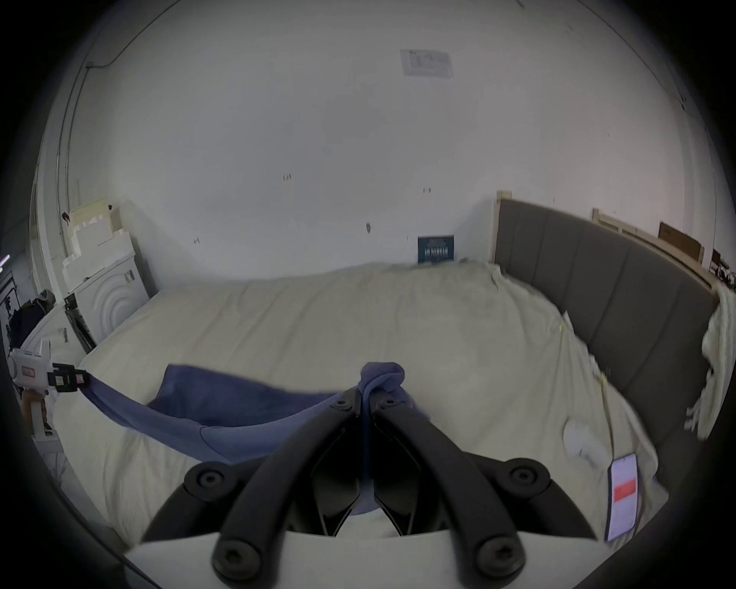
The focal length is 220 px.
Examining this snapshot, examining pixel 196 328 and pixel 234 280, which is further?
pixel 234 280

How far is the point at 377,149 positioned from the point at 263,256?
0.748 m

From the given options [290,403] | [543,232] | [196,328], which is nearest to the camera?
[290,403]

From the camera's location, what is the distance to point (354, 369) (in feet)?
1.471

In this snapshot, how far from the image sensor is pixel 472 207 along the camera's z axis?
88.2cm

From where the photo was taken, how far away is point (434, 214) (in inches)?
35.85

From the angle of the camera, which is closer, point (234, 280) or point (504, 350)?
point (504, 350)

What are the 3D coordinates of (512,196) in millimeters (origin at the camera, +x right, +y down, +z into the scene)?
(698, -477, 838)

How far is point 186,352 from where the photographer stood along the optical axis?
0.512 metres

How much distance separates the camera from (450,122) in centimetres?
70.1

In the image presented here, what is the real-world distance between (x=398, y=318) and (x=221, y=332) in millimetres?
567

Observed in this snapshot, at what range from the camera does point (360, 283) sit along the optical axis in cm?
82.6

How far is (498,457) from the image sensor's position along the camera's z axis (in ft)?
0.758

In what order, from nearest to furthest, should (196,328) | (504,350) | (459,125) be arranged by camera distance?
(504,350)
(196,328)
(459,125)

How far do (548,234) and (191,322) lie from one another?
128.7 centimetres

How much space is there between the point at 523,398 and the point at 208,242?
144.2 cm

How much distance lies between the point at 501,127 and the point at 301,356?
47.90 inches

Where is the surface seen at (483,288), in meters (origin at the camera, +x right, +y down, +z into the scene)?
(0.385, -0.021, 0.665)

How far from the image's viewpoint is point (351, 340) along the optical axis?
0.533 metres

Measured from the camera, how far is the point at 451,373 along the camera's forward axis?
39.9 centimetres

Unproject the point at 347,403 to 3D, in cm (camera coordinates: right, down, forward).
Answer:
(-0.9, 4.8, 8.8)

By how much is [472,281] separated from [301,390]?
648 millimetres

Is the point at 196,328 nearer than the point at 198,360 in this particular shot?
No
